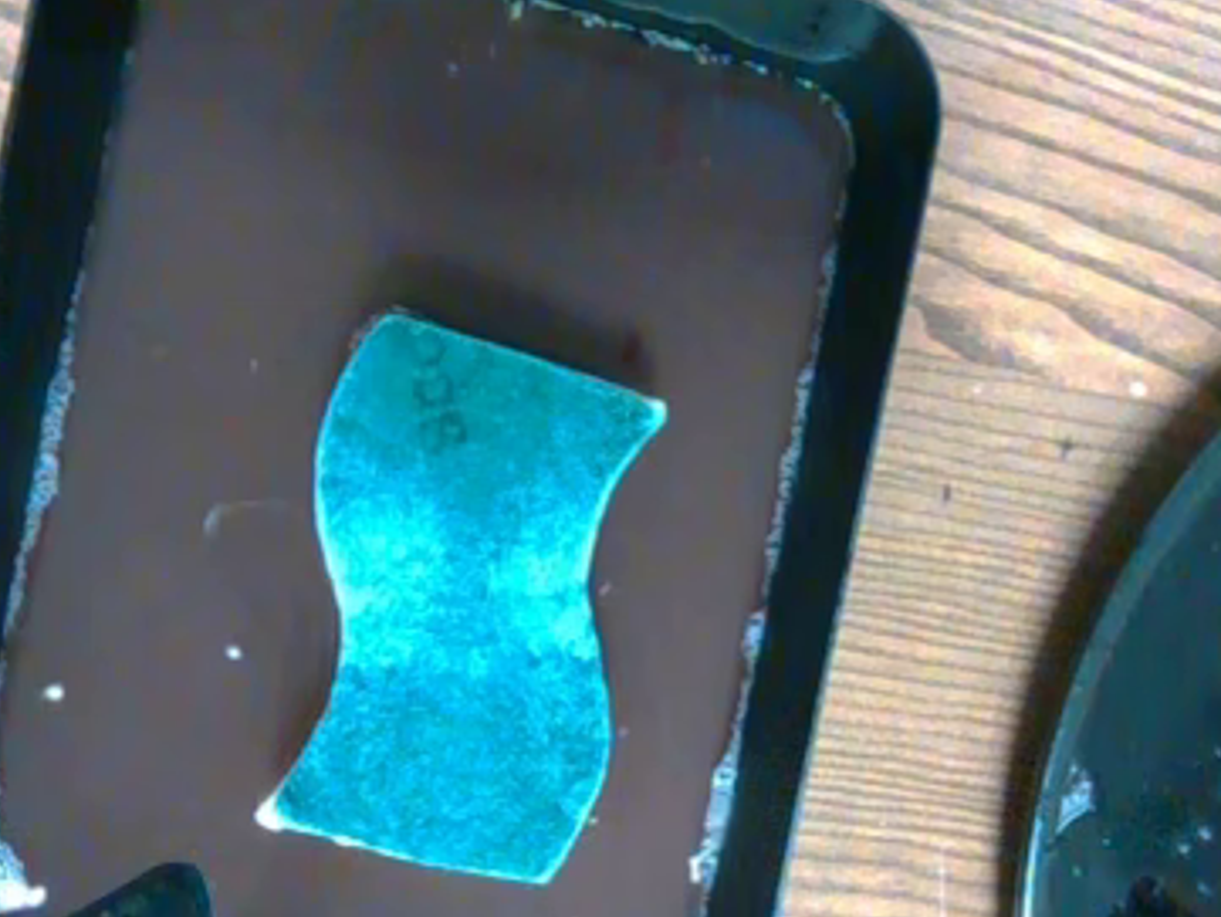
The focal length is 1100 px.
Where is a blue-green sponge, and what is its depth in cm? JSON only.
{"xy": [471, 587], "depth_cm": 25.8}
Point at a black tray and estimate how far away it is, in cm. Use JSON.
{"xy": [691, 607], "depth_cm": 28.0}
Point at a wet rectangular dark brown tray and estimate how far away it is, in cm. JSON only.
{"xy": [99, 336], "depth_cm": 24.7}
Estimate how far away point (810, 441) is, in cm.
28.1
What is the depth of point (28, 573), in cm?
24.7
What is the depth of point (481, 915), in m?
0.273
